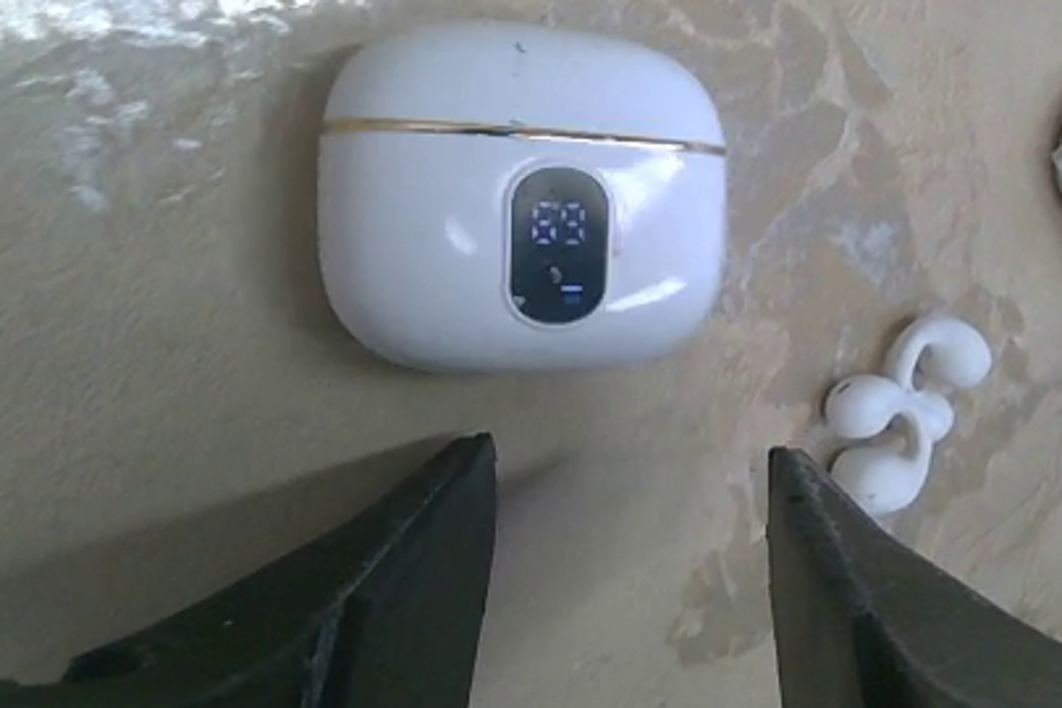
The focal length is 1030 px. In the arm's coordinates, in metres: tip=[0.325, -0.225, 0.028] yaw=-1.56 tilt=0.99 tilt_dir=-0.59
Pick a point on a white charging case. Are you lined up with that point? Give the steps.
White charging case: pixel (523, 177)
Spot straight below the gripper: (554, 438)
Error right in the picture ≈ -0.022 m
Error up in the picture ≈ 0.040 m
Picture right, in the arm's axes = (cos(yaw), sin(yaw)) = (cos(-1.56), sin(-1.56)) = (0.011, -1.000)
Picture up, in the arm's axes = (-sin(yaw), cos(yaw)) = (1.000, 0.011)
Move = error right × picture right + error up × picture up = -0.022 × (0.011, -1.000) + 0.040 × (1.000, 0.011) = (0.040, 0.022) m
Goal = tip + move = (0.325, -0.225) + (0.040, 0.022) = (0.365, -0.203) m
Length of the move = √(0.040² + 0.022²) = 0.046 m
Lined up (within 0.02 m)? 0.046 ≥ 0.02, so no
